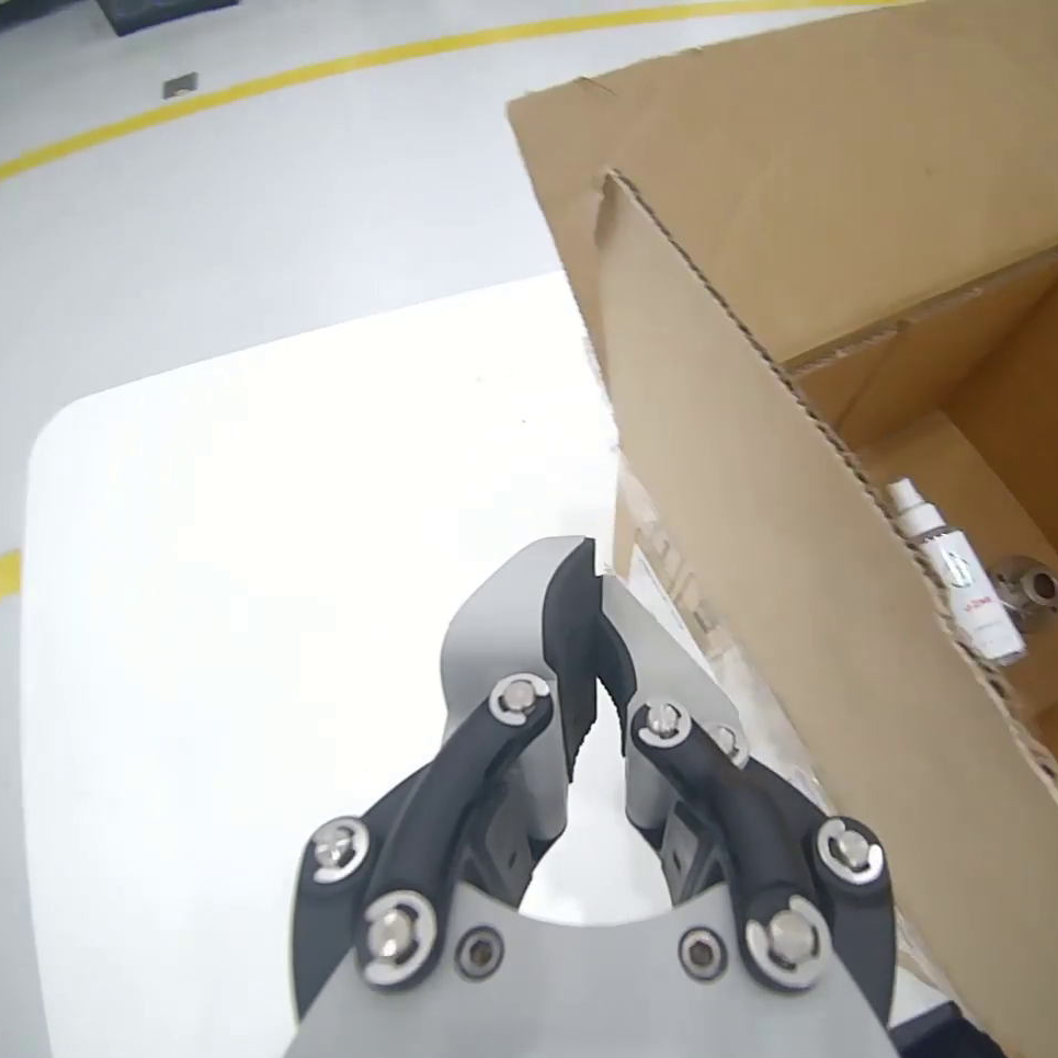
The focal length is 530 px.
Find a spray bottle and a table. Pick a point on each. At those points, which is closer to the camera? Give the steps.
Spray bottle: pixel (956, 571), depth ≈ 33.3 cm
Table: pixel (245, 495), depth ≈ 38.3 cm
Compare the depths: 33.3 < 38.3
Closer: spray bottle
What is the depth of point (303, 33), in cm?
156.3
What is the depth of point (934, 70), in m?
0.206
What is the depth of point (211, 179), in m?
1.335
